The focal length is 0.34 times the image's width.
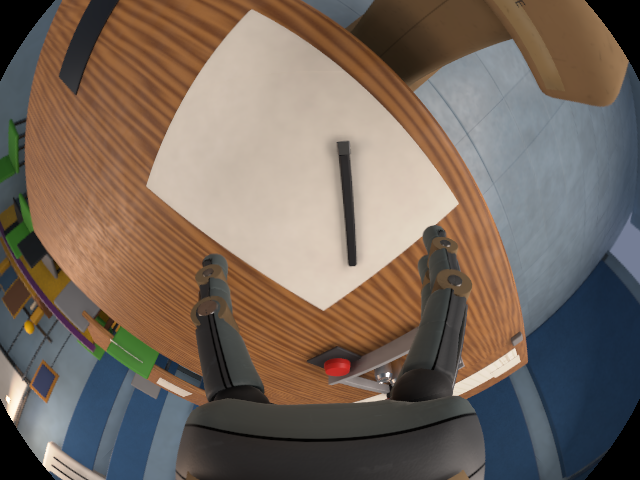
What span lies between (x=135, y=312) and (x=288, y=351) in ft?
1.88

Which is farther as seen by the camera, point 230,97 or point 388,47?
point 388,47

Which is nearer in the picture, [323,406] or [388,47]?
[323,406]

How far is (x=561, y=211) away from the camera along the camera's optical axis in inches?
42.01

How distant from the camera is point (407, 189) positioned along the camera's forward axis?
0.31 metres

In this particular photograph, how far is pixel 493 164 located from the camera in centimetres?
96.8

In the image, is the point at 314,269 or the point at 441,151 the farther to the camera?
the point at 314,269

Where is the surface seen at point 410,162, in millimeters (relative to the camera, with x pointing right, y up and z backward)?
(134, 114, -285)

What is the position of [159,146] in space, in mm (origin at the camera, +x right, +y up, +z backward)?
(-272, 159, -270)

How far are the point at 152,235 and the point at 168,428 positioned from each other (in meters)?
3.70

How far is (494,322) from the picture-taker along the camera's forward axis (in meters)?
0.53

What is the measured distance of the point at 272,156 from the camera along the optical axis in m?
0.29

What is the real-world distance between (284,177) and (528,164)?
167.6 centimetres

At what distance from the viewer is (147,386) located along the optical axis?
1675mm

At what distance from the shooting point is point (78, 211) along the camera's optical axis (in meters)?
0.33

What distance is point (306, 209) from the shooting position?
1.084ft

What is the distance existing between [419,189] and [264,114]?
25.5cm

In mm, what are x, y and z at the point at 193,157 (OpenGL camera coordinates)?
(-200, 130, -282)

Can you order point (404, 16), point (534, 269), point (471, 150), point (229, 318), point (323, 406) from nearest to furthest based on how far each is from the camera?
point (323, 406)
point (229, 318)
point (404, 16)
point (471, 150)
point (534, 269)

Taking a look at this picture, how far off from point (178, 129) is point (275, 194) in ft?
0.64

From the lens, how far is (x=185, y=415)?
2.11 m

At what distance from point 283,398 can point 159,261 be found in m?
0.89

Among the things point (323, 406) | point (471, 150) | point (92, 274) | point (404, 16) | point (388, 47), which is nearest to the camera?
point (323, 406)
